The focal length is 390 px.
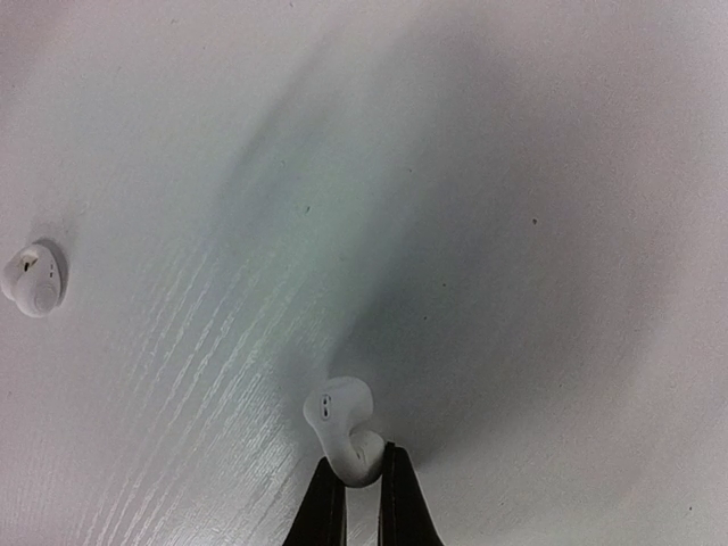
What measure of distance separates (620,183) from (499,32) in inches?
2.03

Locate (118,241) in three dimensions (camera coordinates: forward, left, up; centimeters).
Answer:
(10.1, 7.0, 0.9)

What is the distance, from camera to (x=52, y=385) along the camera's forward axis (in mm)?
107

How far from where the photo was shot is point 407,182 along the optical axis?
91mm

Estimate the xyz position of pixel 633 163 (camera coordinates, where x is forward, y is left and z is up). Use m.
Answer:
(0.084, -0.075, 0.030)

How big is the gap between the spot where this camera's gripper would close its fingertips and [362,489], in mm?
9

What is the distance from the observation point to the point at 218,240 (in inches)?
3.82

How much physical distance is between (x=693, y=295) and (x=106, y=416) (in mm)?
185

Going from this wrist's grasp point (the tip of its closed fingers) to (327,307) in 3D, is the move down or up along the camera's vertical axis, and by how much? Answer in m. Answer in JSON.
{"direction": "up", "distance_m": 0.044}

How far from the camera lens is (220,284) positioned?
0.320 ft

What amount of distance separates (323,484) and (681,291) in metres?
0.108

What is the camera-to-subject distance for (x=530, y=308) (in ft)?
0.294

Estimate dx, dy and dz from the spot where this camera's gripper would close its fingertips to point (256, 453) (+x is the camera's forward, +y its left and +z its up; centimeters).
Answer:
(0.6, 2.7, 0.2)

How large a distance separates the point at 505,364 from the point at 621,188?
0.184 ft

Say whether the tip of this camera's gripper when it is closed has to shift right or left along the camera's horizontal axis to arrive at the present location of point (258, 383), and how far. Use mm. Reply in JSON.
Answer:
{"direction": "left", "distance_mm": 25}

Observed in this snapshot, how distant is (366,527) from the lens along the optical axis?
0.319 ft

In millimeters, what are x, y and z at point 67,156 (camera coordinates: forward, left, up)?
(102, 96, 39)

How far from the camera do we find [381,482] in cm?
9.6

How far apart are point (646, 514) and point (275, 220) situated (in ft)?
0.492

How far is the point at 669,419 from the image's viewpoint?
86mm

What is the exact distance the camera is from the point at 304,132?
93 millimetres

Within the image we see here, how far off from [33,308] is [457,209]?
0.131 metres
